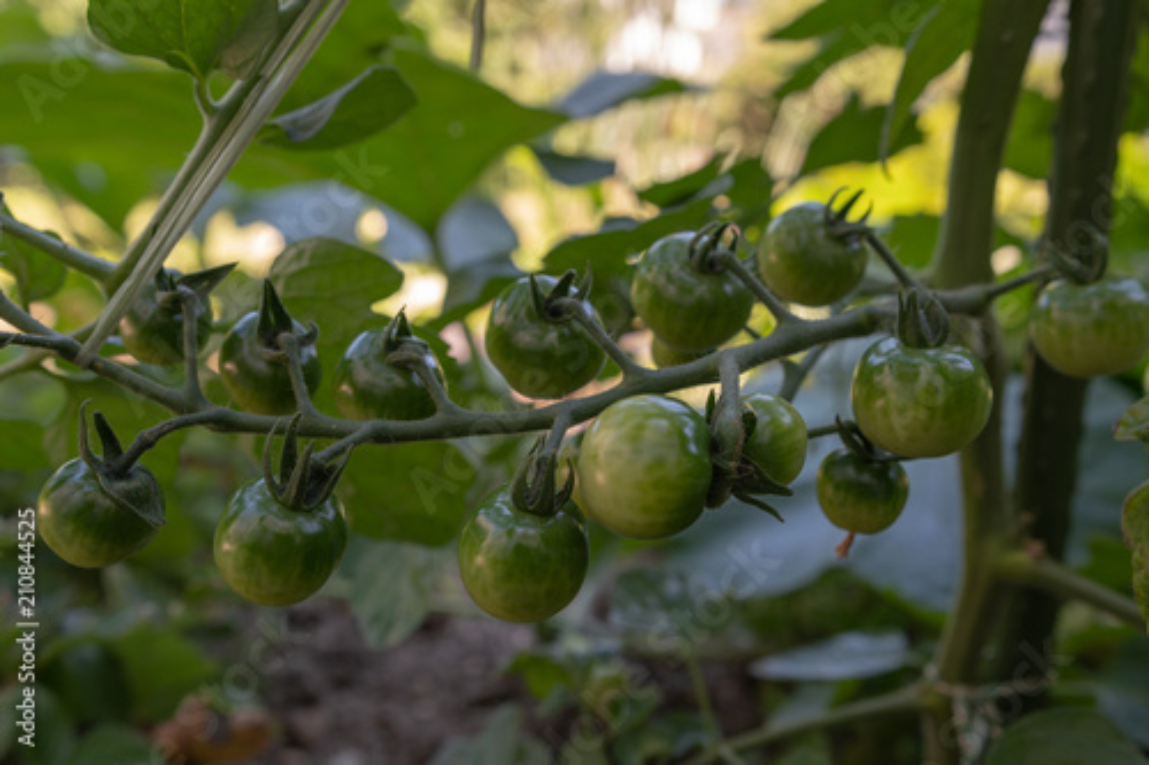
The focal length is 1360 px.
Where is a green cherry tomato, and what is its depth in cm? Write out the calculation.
Pixel: (646, 467)
Endpoints: (628, 536), (662, 396)
Apparent size = √((662 - 628)² + (536 - 396)²) = 144 px
True size ≈ 2.4 cm
Distance = focal length × true size / apparent size = 1360 × 2.4 / 144 = 22.7 cm
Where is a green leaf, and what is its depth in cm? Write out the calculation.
Pixel: (623, 240)
Endpoints: (548, 269), (711, 207)
Apparent size = √((711 - 548)² + (269 - 207)²) = 174 px
True size ≈ 4.2 cm
Distance = focal length × true size / apparent size = 1360 × 4.2 / 174 = 32.8 cm
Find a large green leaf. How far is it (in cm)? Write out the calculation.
Pixel: (414, 143)
Endpoints: (233, 178), (561, 116)
Apparent size = √((561 - 233)² + (178 - 116)²) = 334 px
True size ≈ 11.0 cm
Distance = focal length × true size / apparent size = 1360 × 11.0 / 334 = 44.8 cm
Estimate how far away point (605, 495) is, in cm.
23.1
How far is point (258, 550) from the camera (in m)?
0.24
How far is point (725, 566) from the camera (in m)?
0.50
